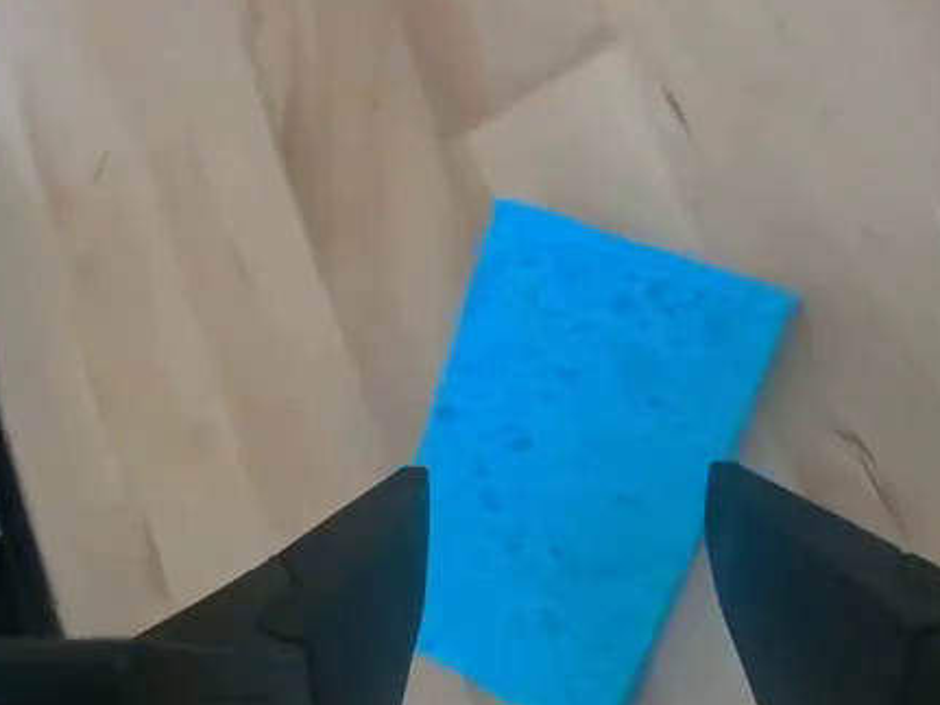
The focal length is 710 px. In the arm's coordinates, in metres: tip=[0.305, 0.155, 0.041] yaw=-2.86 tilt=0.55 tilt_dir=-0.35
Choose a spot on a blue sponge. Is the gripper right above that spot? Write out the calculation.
Blue sponge: at (616, 339)
Spot straight below the gripper: (636, 460)
Offset right in the image ≈ -0.004 m
Offset up in the image ≈ 0.024 m
Image right, in the arm's axes = (cos(yaw), sin(yaw)) = (cos(-2.86), sin(-2.86)) = (-0.961, -0.278)
Image up, in the arm's axes = (-sin(yaw), cos(yaw)) = (0.278, -0.961)
Move = offset right * image right + offset up * image up = -0.004 * (-0.961, -0.278) + 0.024 * (0.278, -0.961) = (0.011, -0.022) m
Target = tip + move = (0.305, 0.155) + (0.011, -0.022) = (0.316, 0.133) m
Length of the move = sqrt(0.011^2 + (-0.022)^2) = 0.025 m
Lined up (within 0.02 m)? 0.025 >= 0.02, so no
